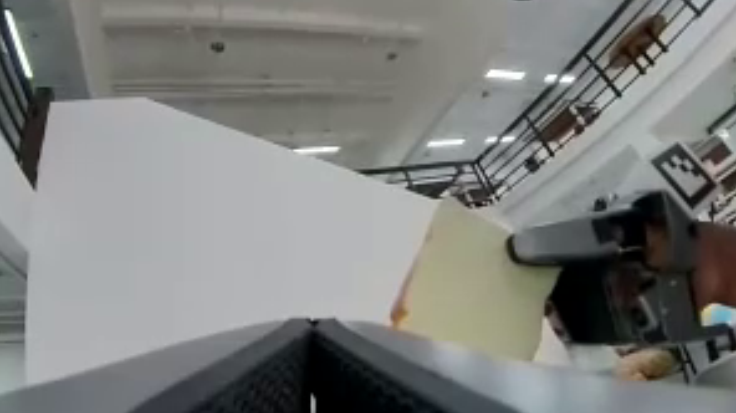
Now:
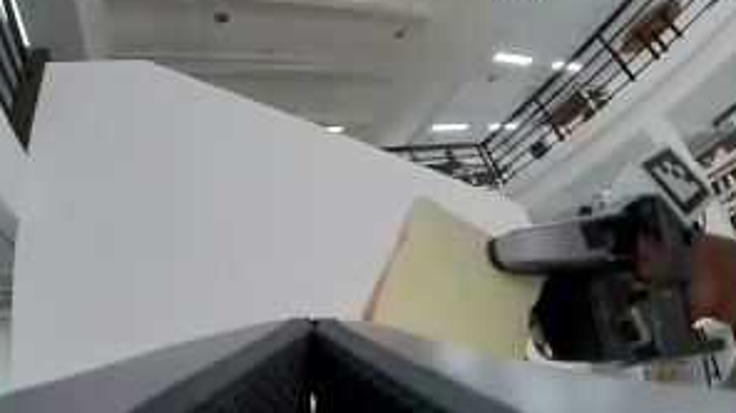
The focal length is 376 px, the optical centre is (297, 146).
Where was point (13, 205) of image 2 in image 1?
[23, 238]
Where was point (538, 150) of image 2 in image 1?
[531, 165]
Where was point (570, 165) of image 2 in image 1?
[561, 180]
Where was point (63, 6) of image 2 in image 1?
[64, 40]
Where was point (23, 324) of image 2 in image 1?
[37, 349]
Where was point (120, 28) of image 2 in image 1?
[120, 59]
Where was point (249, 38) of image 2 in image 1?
[246, 65]
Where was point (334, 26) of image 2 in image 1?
[328, 49]
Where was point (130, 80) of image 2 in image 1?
[130, 119]
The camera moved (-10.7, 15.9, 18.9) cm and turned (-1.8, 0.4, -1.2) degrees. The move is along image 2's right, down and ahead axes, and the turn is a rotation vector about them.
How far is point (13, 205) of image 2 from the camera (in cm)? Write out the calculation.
Same point in image 1: (23, 238)
Lens distortion: too large to triangulate
Estimated depth ≈ 187.1 cm
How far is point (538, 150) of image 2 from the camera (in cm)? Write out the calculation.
Same point in image 1: (531, 165)
Lens distortion: too large to triangulate
Estimated depth ≈ 601.4 cm
